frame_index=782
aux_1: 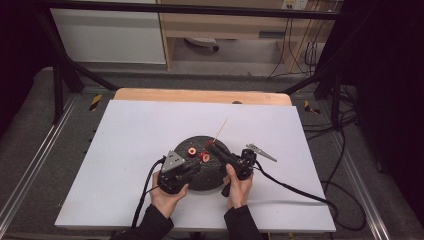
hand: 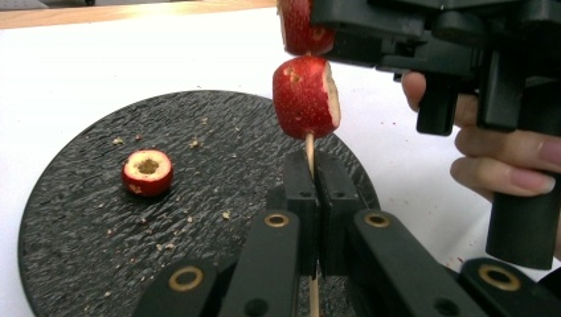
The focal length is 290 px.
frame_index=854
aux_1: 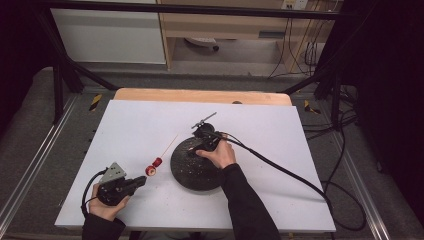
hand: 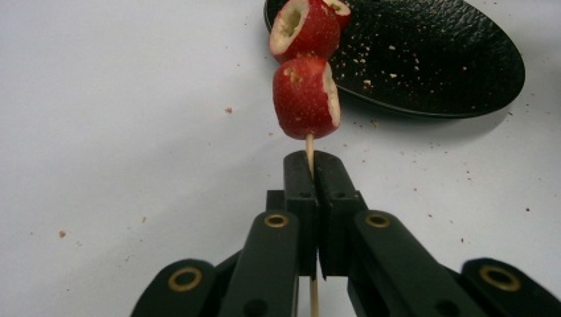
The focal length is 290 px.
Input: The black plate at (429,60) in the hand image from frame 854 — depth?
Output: Approximately 23.1 centimetres
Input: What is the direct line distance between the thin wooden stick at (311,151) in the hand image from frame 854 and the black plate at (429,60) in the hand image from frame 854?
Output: Approximately 18.9 centimetres
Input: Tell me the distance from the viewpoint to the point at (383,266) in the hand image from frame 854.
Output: Approximately 5.6 centimetres
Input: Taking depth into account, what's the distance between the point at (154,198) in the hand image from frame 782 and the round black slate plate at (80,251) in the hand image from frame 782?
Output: Approximately 4.8 centimetres
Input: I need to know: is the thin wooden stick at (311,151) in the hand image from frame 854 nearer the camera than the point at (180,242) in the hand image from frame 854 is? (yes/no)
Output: Yes
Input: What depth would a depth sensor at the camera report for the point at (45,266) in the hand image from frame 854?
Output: Approximately 12.1 centimetres
